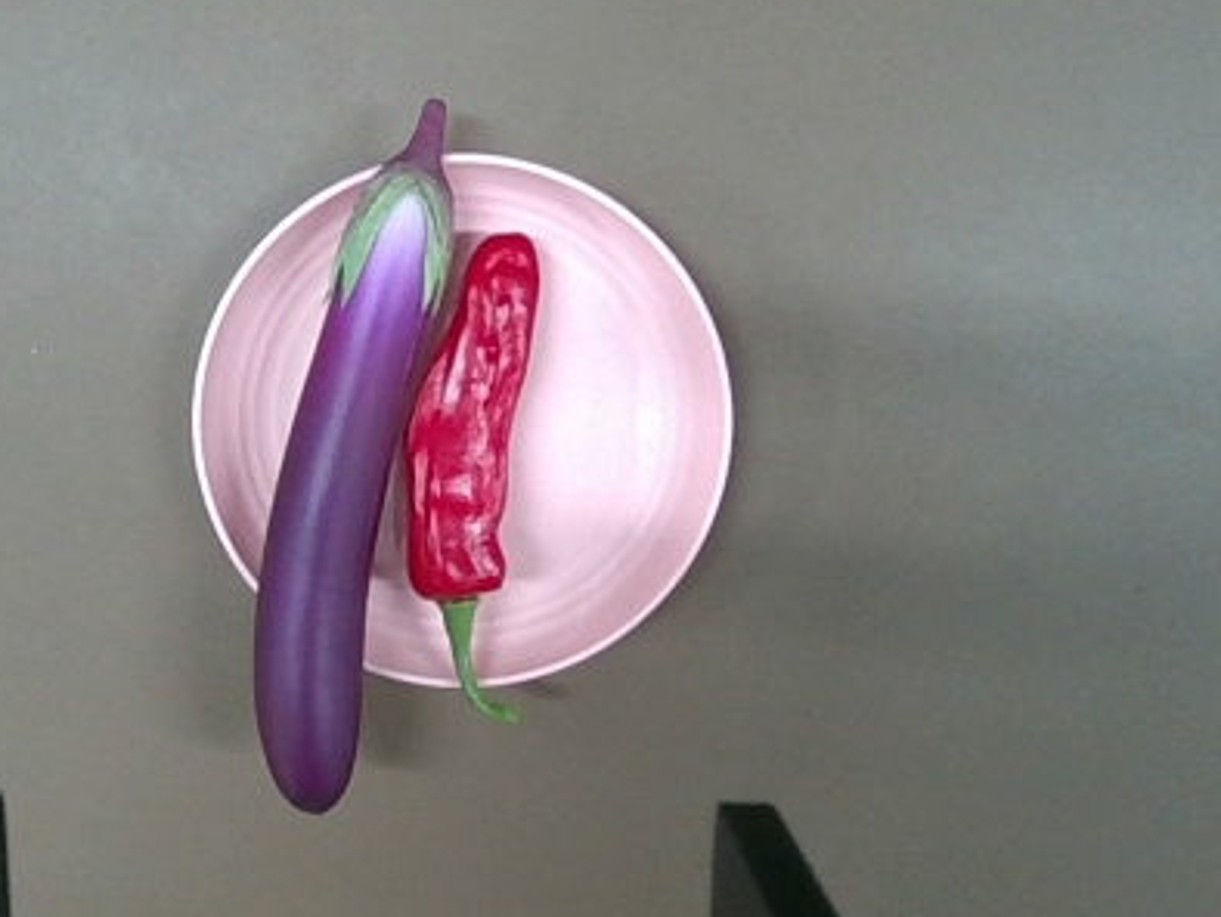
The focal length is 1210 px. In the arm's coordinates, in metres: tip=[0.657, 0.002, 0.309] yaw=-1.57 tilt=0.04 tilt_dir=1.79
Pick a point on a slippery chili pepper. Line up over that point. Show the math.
Slippery chili pepper: at (460, 432)
Spot straight below the gripper: (436, 518)
Gap right in the picture ≈ 0.009 m
Gap up in the picture ≈ 0.031 m
Picture right, in the arm's axes = (cos(yaw), sin(yaw)) = (cos(-1.57), sin(-1.57)) = (0.001, -1.000)
Picture up, in the arm's axes = (-sin(yaw), cos(yaw)) = (1.000, 0.001)
Move = gap right × picture right + gap up × picture up = 0.009 × (0.001, -1.000) + 0.031 × (1.000, 0.001) = (0.031, -0.009) m
Goal = tip + move = (0.657, 0.002) + (0.031, -0.009) = (0.688, -0.007) m
Length of the move = √(0.031² + (-0.009)²) = 0.032 m
Lined up before the move (within 0.02 m)? 0.032 ≥ 0.02, so no
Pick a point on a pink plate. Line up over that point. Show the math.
Pink plate: at (624, 416)
Spot straight below the gripper: (436, 518)
Gap right in the picture ≈ 0.071 m
Gap up in the picture ≈ 0.031 m
Picture right, in the arm's axes = (cos(yaw), sin(yaw)) = (cos(-1.57), sin(-1.57)) = (0.001, -1.000)
Picture up, in the arm's axes = (-sin(yaw), cos(yaw)) = (1.000, 0.001)
Move = gap right × picture right + gap up × picture up = 0.071 × (0.001, -1.000) + 0.031 × (1.000, 0.001) = (0.031, -0.071) m
Goal = tip + move = (0.657, 0.002) + (0.031, -0.071) = (0.688, -0.069) m
Length of the move = √(0.031² + (-0.071)²) = 0.077 m
Lined up before the move (within 0.02 m)? 0.077 ≥ 0.02, so no
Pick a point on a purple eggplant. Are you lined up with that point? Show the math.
Purple eggplant: at (388, 277)
Spot straight below the gripper: (436, 518)
Gap right in the picture ≈ -0.013 m
Gap up in the picture ≈ 0.085 m
Picture right, in the arm's axes = (cos(yaw), sin(yaw)) = (cos(-1.57), sin(-1.57)) = (0.001, -1.000)
Picture up, in the arm's axes = (-sin(yaw), cos(yaw)) = (1.000, 0.001)
Move = gap right × picture right + gap up × picture up = -0.013 × (0.001, -1.000) + 0.085 × (1.000, 0.001) = (0.085, 0.013) m
Goal = tip + move = (0.657, 0.002) + (0.085, 0.013) = (0.742, 0.015) m
Length of the move = √(0.085² + 0.013²) = 0.086 m
Lined up (within 0.02 m)? 0.086 ≥ 0.02, so no
